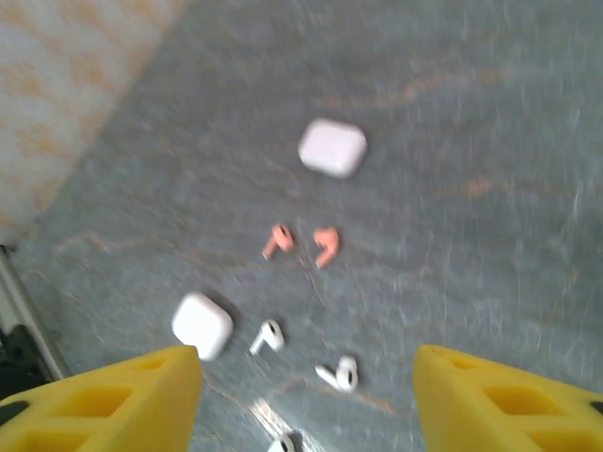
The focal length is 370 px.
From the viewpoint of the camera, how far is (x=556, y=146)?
0.835 feet

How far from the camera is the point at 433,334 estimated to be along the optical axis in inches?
9.76

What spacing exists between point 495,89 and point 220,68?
0.34 metres

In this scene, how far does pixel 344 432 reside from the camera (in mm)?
252

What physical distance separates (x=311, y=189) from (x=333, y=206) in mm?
31

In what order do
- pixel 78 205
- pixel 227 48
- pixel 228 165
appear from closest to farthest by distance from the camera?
1. pixel 228 165
2. pixel 227 48
3. pixel 78 205

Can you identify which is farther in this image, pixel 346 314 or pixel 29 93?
pixel 29 93

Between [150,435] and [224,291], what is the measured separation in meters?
0.28

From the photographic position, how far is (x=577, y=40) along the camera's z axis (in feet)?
0.90

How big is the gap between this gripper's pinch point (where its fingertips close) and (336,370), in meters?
0.19

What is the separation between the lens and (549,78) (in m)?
0.27

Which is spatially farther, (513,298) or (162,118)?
(162,118)

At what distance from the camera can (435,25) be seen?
1.117 ft

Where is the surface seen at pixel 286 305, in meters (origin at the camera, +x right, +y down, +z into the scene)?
(-0.015, 0.069, 0.307)

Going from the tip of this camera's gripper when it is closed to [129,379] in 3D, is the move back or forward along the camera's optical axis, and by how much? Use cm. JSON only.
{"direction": "back", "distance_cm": 2.2}

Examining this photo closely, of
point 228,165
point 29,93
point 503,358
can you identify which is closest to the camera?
point 503,358

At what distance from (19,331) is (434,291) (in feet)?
1.60

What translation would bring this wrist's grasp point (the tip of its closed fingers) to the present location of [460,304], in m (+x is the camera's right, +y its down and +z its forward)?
(0.104, 0.020, 0.154)

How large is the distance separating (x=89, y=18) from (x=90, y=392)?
2.261ft

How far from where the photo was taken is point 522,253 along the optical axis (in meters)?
0.24

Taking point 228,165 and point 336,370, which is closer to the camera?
point 336,370

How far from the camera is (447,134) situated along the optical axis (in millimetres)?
296

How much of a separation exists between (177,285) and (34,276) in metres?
0.28

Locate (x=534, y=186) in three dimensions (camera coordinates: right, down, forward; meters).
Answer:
(0.158, -0.025, 0.252)

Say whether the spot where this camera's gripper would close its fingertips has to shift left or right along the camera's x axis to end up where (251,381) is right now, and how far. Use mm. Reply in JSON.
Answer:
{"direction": "left", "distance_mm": 44}

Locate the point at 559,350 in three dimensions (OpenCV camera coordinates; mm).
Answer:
(149, 75, 214)

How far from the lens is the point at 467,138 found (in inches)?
11.28
